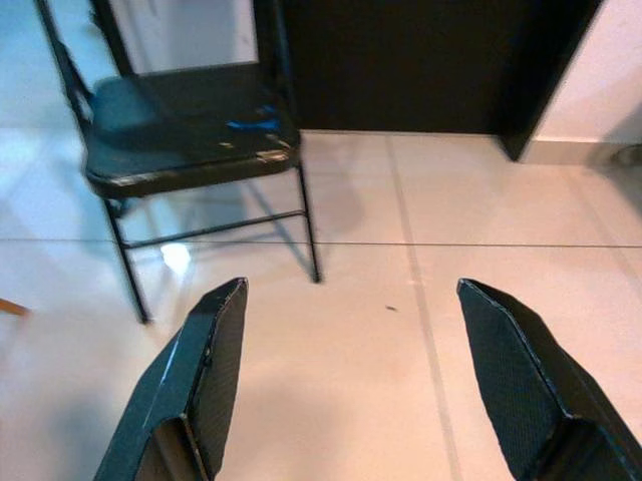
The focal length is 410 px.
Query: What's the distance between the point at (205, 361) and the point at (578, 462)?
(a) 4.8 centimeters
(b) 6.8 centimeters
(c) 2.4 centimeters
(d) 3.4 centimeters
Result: (b)
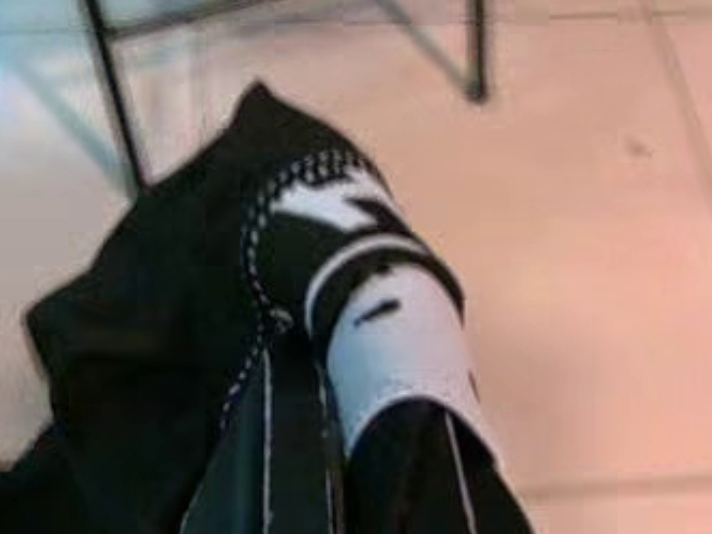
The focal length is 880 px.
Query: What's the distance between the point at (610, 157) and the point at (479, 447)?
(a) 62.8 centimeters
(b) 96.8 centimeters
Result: (b)
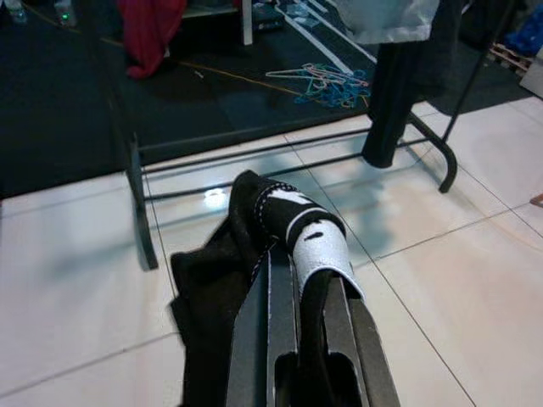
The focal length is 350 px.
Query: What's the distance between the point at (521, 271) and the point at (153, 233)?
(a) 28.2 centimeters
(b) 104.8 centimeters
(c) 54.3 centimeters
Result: (b)
